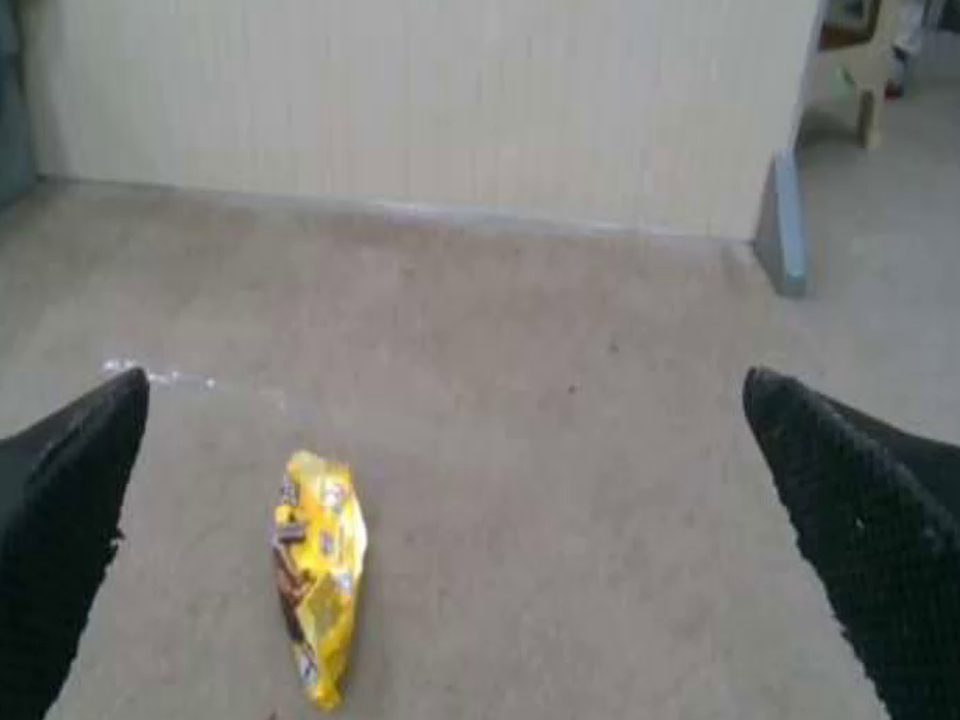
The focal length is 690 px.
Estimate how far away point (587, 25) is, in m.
0.95
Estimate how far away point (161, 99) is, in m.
1.15
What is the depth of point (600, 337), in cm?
83.6
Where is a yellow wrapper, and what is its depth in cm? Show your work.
Position in the image: (316, 517)
Endpoints: (277, 577), (358, 583)
Apparent size = √((358 - 277)² + (583 - 577)²) = 81 px
True size ≈ 6.5 cm
Depth = focal length × true size / apparent size = 690 × 6.5 / 81 = 55.4 cm
